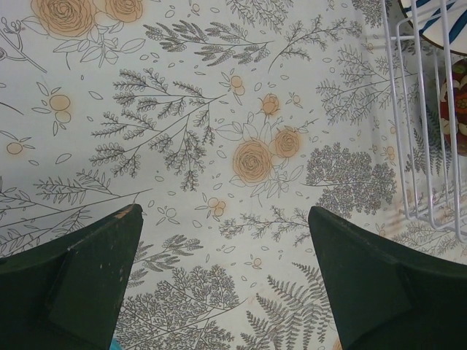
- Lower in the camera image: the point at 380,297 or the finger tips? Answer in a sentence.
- In the camera image, the point at 380,297 appears lower than the finger tips.
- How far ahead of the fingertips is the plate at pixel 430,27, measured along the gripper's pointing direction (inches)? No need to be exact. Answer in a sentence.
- Looking down the gripper's axis, the fingertips are behind the plate at pixel 430,27 by 9 in.
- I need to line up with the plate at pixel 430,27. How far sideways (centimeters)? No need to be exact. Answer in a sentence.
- To be in line with the plate at pixel 430,27, the fingertips should slide 21 cm to the right.
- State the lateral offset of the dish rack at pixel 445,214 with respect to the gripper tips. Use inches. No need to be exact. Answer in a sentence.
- The lateral shift required before the jaws line up with the dish rack at pixel 445,214 is 11 in to the right.
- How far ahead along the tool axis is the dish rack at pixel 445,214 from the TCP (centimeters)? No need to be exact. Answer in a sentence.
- In the gripper's forward direction, the gap from the tips to the dish rack at pixel 445,214 measures 12 cm.
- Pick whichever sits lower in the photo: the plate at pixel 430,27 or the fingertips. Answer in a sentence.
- In the photo, the fingertips appear lower than the plate at pixel 430,27.
